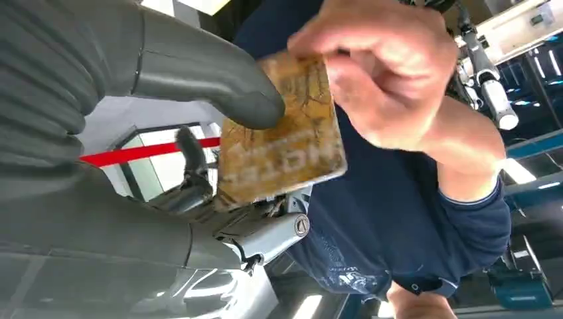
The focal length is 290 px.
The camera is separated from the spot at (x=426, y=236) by 20.7 in.
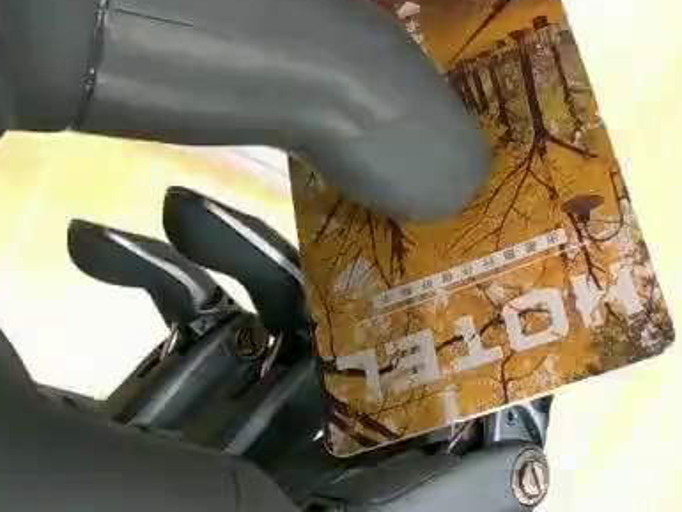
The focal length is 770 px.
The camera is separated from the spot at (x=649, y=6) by 11.1 in.
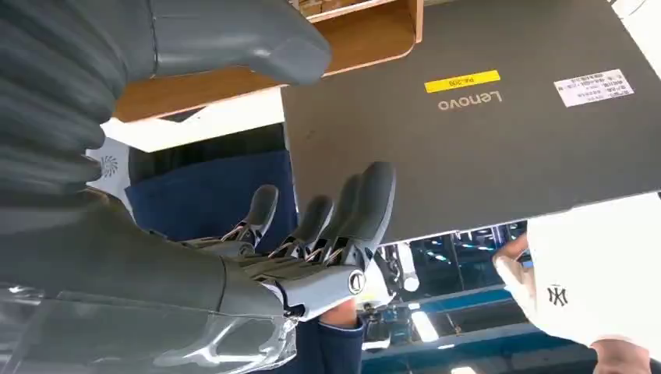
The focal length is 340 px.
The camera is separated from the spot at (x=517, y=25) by 13.7 in.
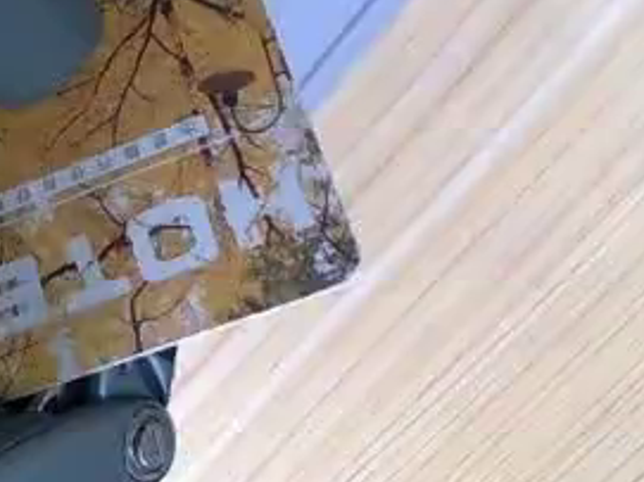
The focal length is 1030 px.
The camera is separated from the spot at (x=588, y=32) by 9.8 in.
